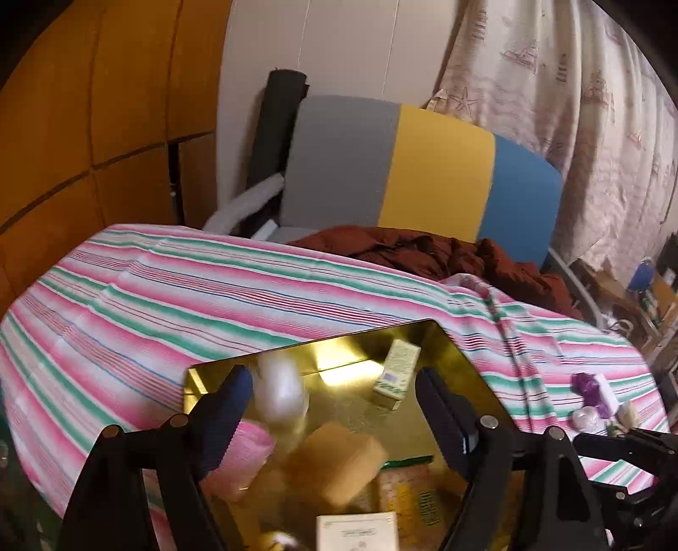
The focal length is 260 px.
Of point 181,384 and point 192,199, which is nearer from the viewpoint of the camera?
point 181,384

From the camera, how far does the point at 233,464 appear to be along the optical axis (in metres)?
0.144

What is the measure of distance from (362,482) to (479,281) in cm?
43.2

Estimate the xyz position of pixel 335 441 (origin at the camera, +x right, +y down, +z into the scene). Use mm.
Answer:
(2, 116, 185)

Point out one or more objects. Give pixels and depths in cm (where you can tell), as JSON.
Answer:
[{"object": "dark red garment", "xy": [423, 250], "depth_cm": 66.1}, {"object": "gold tray", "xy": [339, 354], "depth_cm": 27.0}, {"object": "tan block", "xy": [334, 462], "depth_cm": 16.8}, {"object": "white box", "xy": [358, 532]}, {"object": "clear-wrapped white ball", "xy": [279, 394]}]

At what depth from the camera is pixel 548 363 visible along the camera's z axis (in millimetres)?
313

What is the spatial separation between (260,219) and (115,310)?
84.1 cm

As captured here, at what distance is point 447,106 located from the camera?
0.808 m

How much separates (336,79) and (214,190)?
0.846 m

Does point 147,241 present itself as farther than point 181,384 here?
Yes

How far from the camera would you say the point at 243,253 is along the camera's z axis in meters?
0.448

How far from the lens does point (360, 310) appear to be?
0.365 meters

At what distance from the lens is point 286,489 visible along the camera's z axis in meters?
0.174

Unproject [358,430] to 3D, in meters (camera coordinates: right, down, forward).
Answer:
(0.025, 0.131, 0.228)

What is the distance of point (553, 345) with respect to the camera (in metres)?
0.349

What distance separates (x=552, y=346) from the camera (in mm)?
347

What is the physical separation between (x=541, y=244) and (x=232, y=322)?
1144 millimetres

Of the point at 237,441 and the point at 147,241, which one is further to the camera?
the point at 147,241
